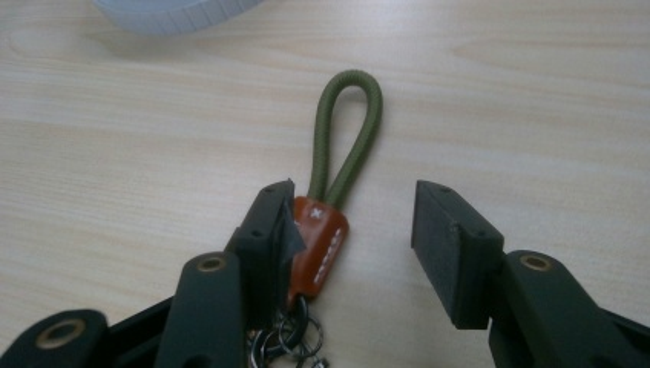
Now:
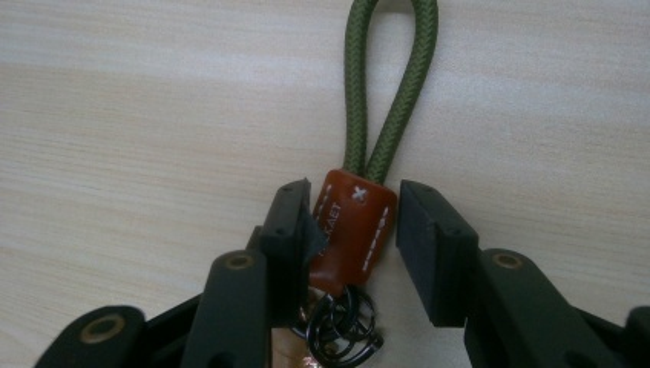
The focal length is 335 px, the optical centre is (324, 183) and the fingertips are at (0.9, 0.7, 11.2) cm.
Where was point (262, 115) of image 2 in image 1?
[244, 164]
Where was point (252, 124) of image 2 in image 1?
[236, 170]
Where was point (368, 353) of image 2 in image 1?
out of view
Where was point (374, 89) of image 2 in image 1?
[334, 148]
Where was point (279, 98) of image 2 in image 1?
[259, 152]
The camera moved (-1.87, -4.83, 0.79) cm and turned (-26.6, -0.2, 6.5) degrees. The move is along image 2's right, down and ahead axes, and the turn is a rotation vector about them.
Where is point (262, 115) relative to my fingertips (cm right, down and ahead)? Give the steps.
Same point in image 1: (244, 164)
Lens distortion: small
With the camera's turn undone = (244, 164) rotated by (26.6, 0.2, -6.5) degrees = (222, 3)
Shift in y = 3 - 115 = -112 px
Pixels from centre = 3 - 183 = -180 px
Depth = (focal length × move down - pixels from centre × move ahead) / shift = (335 × (-4.83) - (-180) × 0.79) / (-112) = (-1618.05 - (-142.2)) / (-112) = -1475.85 / (-112) = 13.2 cm
Right of the camera = (x - centre x) × depth / focal length = (262 - 324) × 13.2 / 335 = -2.4 cm
Down from the camera = (y - centre y) × depth / focal length = (115 - 183) × 13.2 / 335 = -2.7 cm
From the fingertips = (right, down, depth) - fingertips = (-2.4, -2.7, 13.2) - (0.9, 0.7, 11.2) = (-3.3, -3.4, 2.0) cm
Would the fingertips close on that exact spot? no
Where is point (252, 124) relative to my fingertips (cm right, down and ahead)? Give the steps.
Same point in image 1: (236, 170)
Lens distortion: small
With the camera's turn undone = (236, 170) rotated by (26.6, 0.2, -6.5) degrees = (215, 11)
Shift in y = 11 - 124 = -113 px
Pixels from centre = 11 - 183 = -172 px
Depth = (focal length × move down - pixels from centre × move ahead) / shift = (335 × (-4.83) - (-172) × 0.79) / (-113) = (-1618.05 - (-135.88)) / (-113) = -1482.17 / (-113) = 13.1 cm
Right of the camera = (x - centre x) × depth / focal length = (252 - 324) × 13.1 / 335 = -2.8 cm
Down from the camera = (y - centre y) × depth / focal length = (124 - 183) × 13.1 / 335 = -2.3 cm
From the fingertips = (right, down, depth) - fingertips = (-2.8, -2.3, 13.1) - (0.9, 0.7, 11.2) = (-3.7, -3.0, 1.9) cm
Would the fingertips close on that exact spot? no
